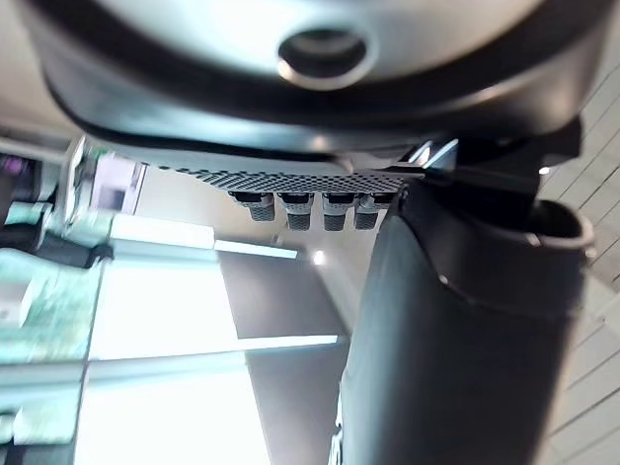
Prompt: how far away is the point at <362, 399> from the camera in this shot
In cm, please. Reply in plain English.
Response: From the lens, the point at <362, 399> is about 7.1 cm away.

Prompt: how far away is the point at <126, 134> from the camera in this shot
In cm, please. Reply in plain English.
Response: From the lens, the point at <126, 134> is about 5.4 cm away.

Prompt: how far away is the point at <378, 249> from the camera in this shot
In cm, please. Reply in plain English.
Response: From the lens, the point at <378, 249> is about 7.2 cm away.

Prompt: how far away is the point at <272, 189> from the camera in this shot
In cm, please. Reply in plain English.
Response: From the lens, the point at <272, 189> is about 9.6 cm away.

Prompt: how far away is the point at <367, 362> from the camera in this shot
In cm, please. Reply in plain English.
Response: From the lens, the point at <367, 362> is about 6.9 cm away.

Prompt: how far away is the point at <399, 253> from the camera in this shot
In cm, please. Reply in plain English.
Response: From the lens, the point at <399, 253> is about 6.1 cm away.

